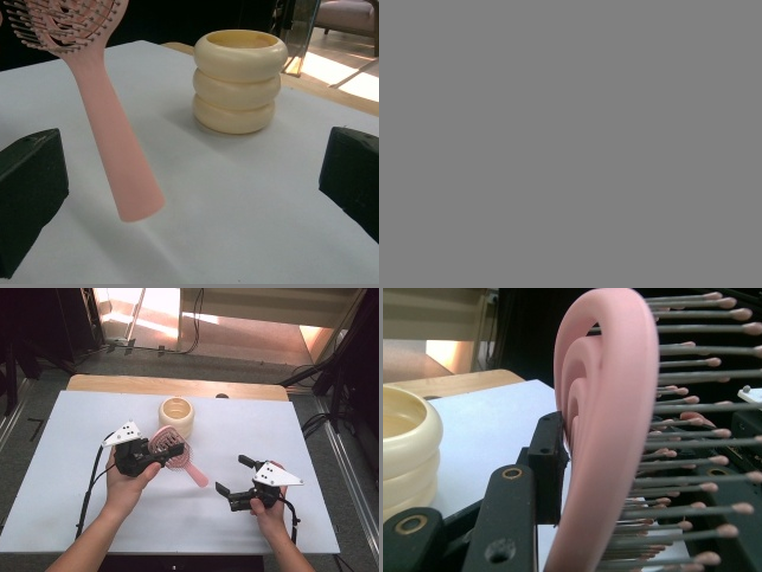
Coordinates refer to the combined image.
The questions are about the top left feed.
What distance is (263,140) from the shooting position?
0.303 meters

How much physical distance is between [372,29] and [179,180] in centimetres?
343.5

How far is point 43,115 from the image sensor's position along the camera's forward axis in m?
0.338

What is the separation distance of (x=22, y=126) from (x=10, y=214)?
30.8cm

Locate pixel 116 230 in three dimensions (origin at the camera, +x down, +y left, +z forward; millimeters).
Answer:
(69, 57, 198)

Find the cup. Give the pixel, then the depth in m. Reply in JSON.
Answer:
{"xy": [239, 81], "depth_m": 0.265}

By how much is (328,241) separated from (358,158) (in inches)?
5.87

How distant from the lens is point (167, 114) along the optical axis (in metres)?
0.348

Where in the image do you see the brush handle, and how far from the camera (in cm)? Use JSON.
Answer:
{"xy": [118, 154], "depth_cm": 15.8}

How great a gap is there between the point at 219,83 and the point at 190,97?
11.6cm

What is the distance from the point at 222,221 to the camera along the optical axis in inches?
8.24

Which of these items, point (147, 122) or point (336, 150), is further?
point (147, 122)

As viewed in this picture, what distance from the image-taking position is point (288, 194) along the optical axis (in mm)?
236

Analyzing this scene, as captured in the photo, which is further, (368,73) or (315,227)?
(368,73)

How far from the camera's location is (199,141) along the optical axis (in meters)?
0.299

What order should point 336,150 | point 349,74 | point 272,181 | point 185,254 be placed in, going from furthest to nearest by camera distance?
point 349,74 > point 272,181 > point 185,254 > point 336,150

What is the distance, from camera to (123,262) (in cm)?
17.8

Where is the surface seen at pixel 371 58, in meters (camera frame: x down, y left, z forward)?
(-0.885, -1.919, 2.822)

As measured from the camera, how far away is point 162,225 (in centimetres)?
20.4
